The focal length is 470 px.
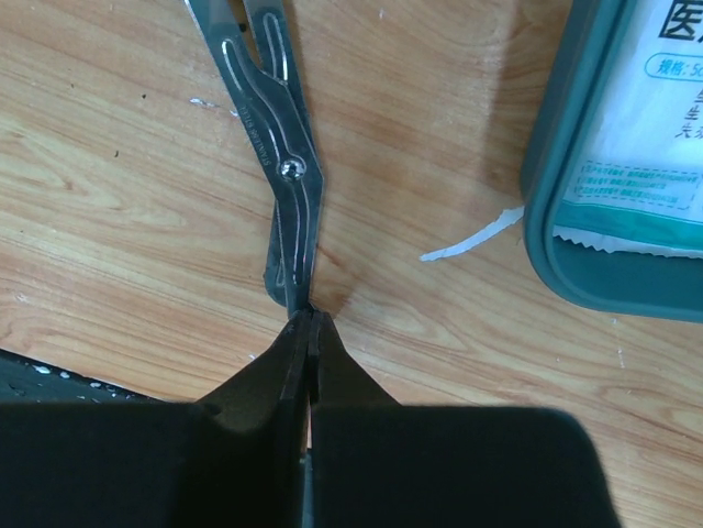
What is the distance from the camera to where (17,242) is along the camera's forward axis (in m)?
0.14

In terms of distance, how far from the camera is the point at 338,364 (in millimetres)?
99

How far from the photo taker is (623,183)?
0.12 meters

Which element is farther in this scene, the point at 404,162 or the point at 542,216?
the point at 404,162

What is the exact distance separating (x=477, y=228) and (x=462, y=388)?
62mm

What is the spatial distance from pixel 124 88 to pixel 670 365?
0.18 meters

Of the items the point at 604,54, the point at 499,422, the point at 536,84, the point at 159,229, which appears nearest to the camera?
the point at 499,422

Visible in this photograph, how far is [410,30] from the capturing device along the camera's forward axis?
4.20 inches

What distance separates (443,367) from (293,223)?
0.236 ft

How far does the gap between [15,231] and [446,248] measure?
0.435ft

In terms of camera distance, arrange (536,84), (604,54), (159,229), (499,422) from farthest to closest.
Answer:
1. (159,229)
2. (536,84)
3. (604,54)
4. (499,422)

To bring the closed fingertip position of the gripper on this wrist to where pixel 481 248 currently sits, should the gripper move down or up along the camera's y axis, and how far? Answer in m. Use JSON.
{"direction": "up", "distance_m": 0.023}

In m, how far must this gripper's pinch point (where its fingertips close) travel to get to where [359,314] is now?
0.01

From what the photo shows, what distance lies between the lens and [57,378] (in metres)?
0.18

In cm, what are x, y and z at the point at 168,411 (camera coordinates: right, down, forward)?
(-1.3, 1.1, 3.3)

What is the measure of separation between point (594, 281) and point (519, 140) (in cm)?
3.8

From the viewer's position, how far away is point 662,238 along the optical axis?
0.12 metres

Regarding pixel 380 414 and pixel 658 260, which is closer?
pixel 380 414

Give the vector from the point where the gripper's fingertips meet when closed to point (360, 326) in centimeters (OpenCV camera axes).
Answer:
(1.5, 0.1, 0.4)

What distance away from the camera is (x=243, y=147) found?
124 millimetres

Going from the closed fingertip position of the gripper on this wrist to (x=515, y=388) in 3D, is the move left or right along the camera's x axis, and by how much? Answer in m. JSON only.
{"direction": "right", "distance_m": 0.068}

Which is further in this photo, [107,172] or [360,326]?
[360,326]

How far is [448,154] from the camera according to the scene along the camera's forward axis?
12.1cm

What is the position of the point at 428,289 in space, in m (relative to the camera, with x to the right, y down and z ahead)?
(0.023, 0.008, 0.144)

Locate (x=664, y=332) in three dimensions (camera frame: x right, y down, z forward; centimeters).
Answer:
(9.5, 2.1, 14.6)

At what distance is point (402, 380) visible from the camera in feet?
0.54

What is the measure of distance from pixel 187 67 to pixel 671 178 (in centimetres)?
11.8
